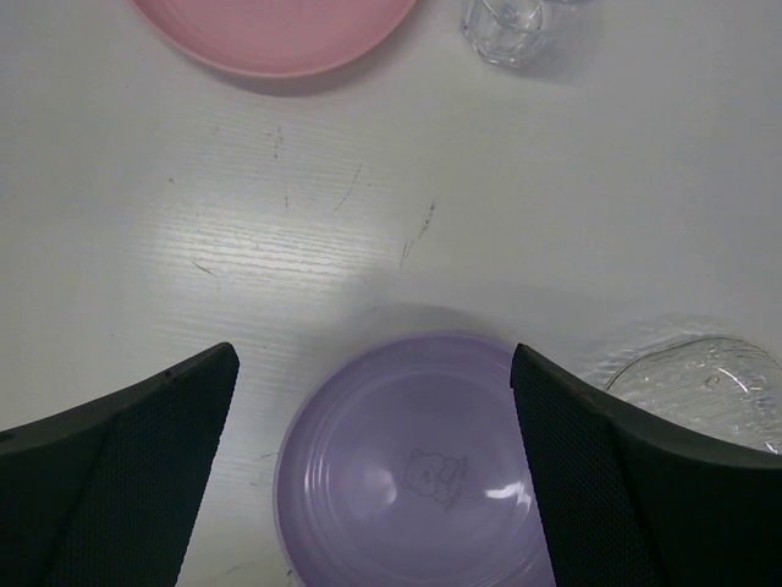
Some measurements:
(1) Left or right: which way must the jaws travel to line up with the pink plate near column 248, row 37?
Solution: Left
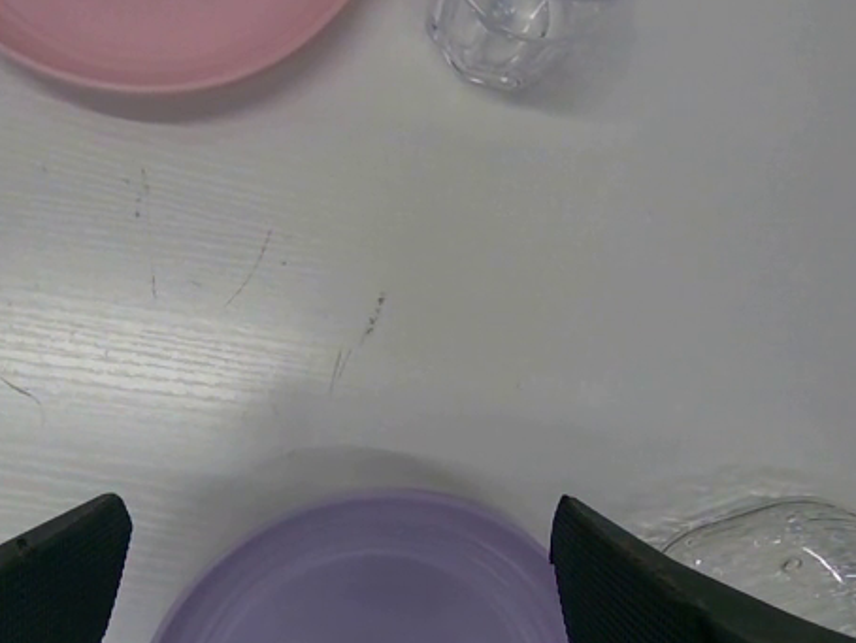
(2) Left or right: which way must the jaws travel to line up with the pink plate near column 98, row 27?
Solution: Left
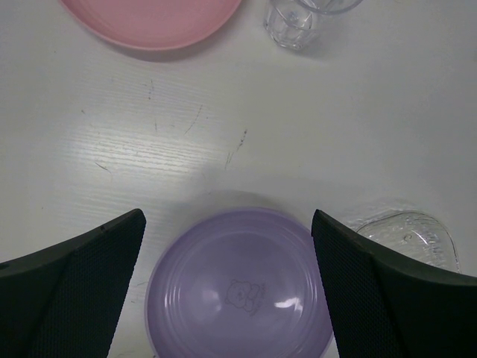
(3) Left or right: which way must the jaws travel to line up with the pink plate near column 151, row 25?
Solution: Left
